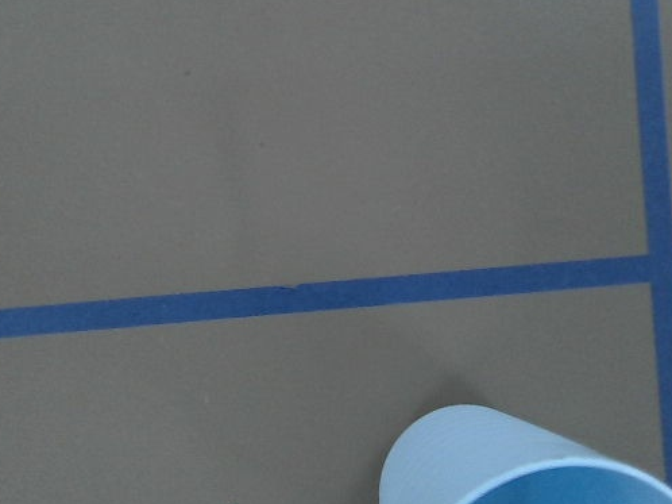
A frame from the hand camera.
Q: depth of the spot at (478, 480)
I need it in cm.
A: The spot at (478, 480) sits about 17.0 cm away.
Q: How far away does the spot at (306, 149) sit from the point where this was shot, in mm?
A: It's roughly 222 mm from the lens.
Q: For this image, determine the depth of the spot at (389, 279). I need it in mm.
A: It's roughly 222 mm from the lens.
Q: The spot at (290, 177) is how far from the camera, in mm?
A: Close to 222 mm.
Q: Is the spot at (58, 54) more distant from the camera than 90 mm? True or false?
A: true
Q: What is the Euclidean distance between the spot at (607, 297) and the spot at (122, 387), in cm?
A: 17.6 cm
